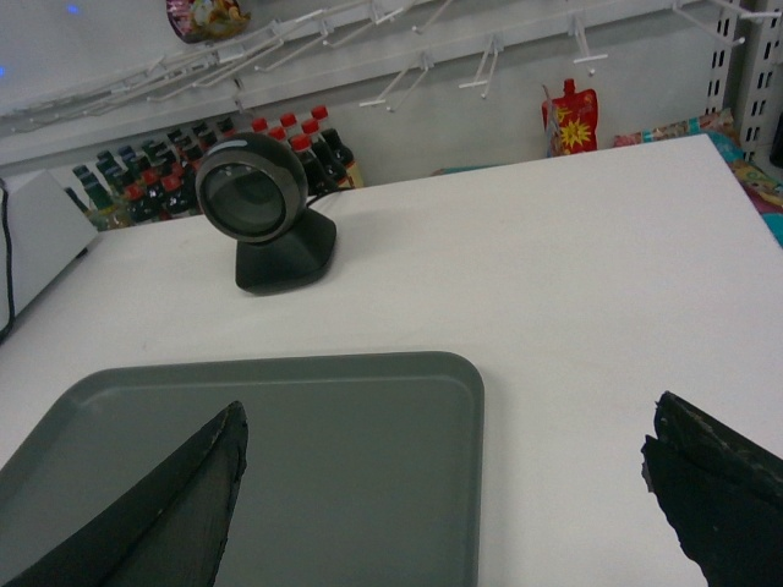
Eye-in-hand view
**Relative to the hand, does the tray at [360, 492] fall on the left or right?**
left

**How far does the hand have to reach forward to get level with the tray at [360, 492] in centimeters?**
11.5 cm

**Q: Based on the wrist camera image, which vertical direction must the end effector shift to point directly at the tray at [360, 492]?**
down

